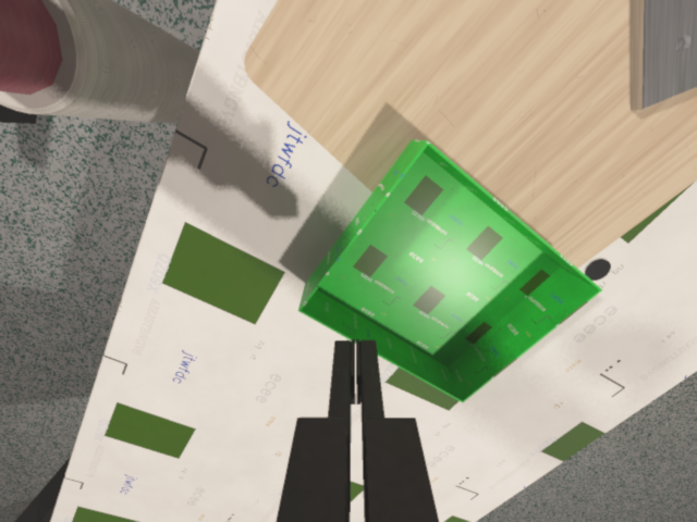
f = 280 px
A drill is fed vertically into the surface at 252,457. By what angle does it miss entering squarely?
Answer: 0 degrees
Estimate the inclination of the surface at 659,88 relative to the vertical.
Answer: 90 degrees
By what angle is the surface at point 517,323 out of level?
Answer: 90 degrees
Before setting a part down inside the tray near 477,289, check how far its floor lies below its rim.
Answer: 4.3 centimetres
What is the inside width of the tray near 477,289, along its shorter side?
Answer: 14.9 centimetres
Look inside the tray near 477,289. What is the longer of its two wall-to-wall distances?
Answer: 18.0 centimetres
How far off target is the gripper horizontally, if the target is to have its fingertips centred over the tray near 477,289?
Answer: 7.6 centimetres
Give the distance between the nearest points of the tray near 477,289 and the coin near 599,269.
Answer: 2.4 centimetres
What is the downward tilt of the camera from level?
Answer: 66 degrees
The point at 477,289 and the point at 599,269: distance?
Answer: 11.2 centimetres
